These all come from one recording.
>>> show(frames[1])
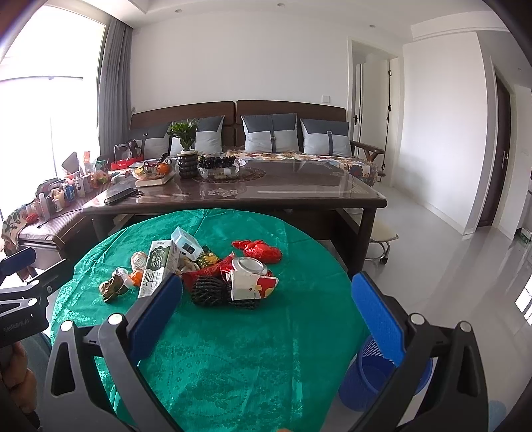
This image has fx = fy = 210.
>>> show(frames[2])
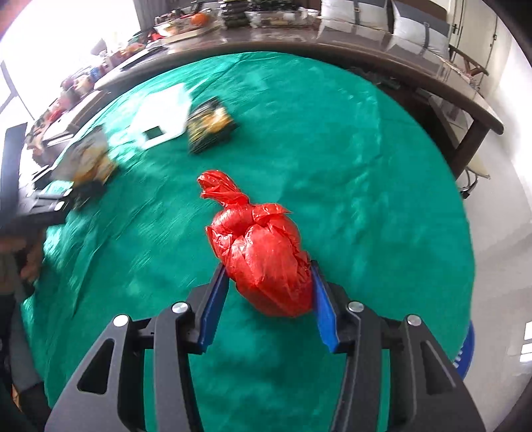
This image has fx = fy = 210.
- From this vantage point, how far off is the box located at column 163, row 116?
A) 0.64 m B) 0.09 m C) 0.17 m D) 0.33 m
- C
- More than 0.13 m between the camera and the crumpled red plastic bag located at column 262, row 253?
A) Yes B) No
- B
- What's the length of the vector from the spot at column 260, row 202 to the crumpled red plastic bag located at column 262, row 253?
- 0.06 m.
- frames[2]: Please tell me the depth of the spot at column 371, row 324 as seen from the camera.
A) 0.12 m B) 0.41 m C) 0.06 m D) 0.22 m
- C
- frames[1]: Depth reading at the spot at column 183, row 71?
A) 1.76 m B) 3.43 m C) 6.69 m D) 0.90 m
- A
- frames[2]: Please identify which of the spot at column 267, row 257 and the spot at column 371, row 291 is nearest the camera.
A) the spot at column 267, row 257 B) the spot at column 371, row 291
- A
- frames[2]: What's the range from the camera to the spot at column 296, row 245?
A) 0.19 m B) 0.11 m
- B
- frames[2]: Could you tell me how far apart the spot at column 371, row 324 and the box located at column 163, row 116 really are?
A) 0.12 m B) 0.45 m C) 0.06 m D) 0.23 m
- D
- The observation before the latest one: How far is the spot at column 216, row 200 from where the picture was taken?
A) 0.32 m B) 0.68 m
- B
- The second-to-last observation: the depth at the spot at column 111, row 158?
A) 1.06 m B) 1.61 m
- B
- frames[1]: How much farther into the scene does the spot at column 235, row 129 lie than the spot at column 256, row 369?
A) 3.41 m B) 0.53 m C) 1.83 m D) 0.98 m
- C
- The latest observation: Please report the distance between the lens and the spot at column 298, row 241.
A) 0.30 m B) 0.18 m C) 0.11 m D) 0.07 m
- C
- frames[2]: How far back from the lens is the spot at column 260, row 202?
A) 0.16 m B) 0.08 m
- A
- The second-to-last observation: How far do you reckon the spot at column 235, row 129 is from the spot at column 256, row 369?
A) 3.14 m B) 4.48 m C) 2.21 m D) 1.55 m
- C
